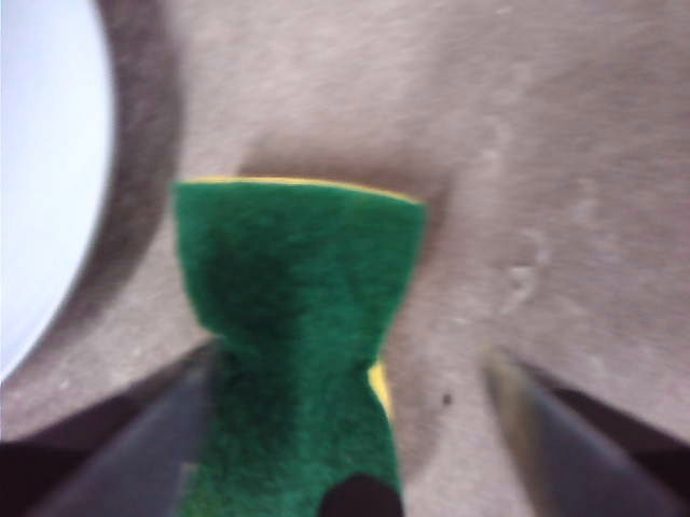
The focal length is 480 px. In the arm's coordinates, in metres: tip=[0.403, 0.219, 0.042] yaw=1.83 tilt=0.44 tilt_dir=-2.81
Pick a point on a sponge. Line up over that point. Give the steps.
Sponge: pixel (297, 292)
Spot straight below the gripper: (353, 350)
Gap right in the picture ≈ -0.015 m
Gap up in the picture ≈ 0.016 m
Picture right, in the arm's axes = (cos(yaw), sin(yaw)) = (cos(1.83), sin(1.83)) = (-0.256, 0.967)
Picture up, in the arm's axes = (-sin(yaw), cos(yaw)) = (-0.967, -0.256)
Move = gap right * picture right + gap up * picture up = -0.015 * (-0.256, 0.967) + 0.016 * (-0.967, -0.256) = (-0.012, -0.019) m
Target = tip + move = (0.403, 0.219) + (-0.012, -0.019) = (0.391, 0.200) m
Distance to move = sqrt((-0.012)^2 + (-0.019)^2) = 0.022 m
Already lined up (within 0.02 m)? 0.022 >= 0.02, so no
